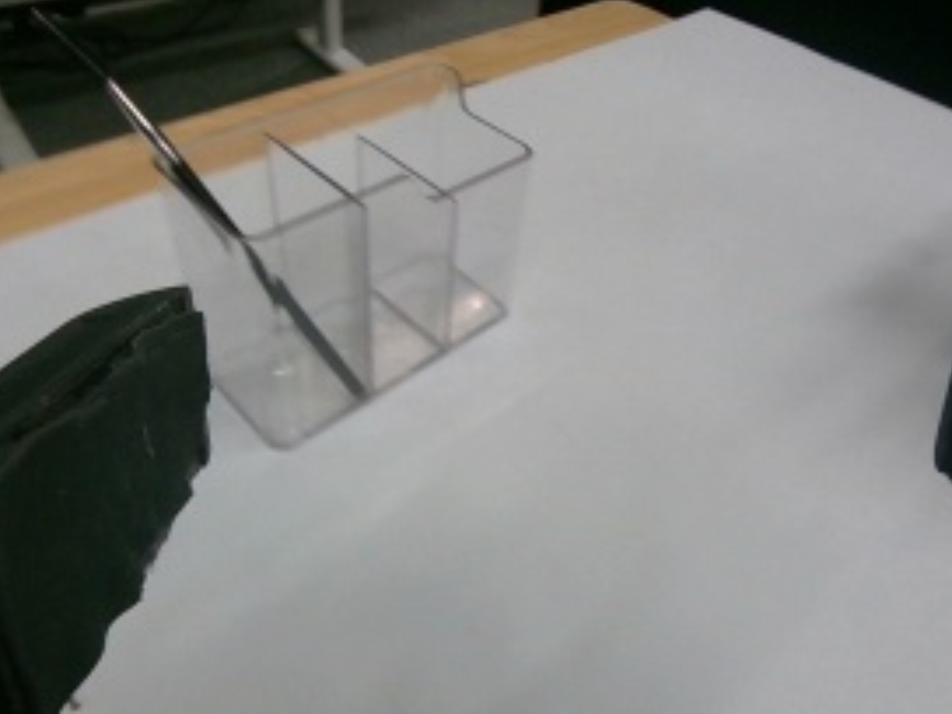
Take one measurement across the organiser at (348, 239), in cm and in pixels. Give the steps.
True size: about 11.2 cm
Edges: (316, 103), (408, 372)
Size in pixels = sqrt((408 - 316)^2 + (372 - 103)^2) = 284 px
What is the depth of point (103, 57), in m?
1.824
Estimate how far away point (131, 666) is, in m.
0.226
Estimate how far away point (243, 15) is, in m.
2.066
